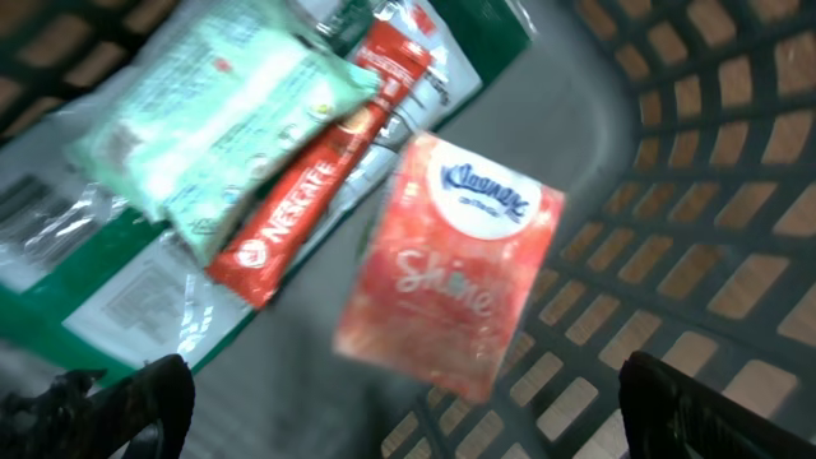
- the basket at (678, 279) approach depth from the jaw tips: 6.4 centimeters.
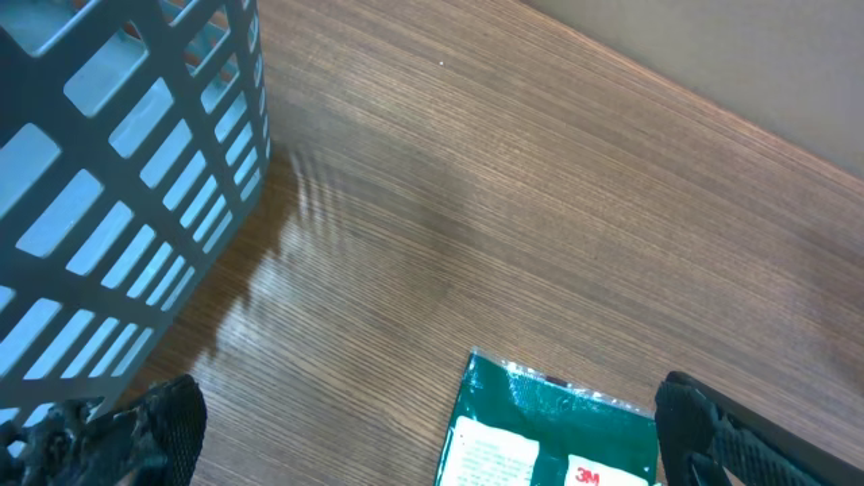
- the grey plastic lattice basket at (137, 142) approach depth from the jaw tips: 7.3 centimeters.
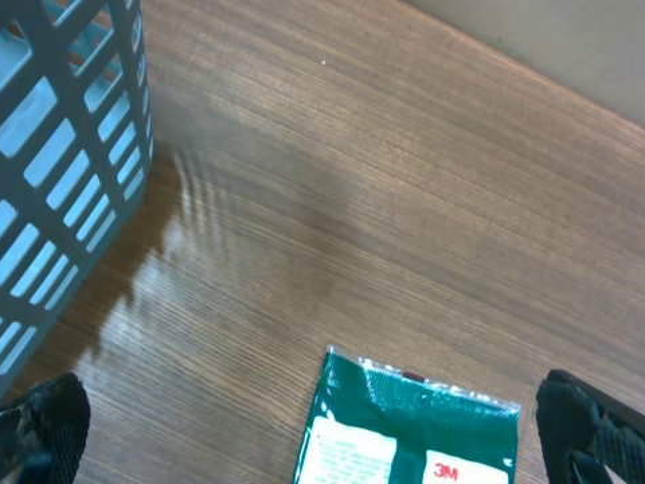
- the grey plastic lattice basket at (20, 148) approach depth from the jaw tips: 7.2 centimeters.
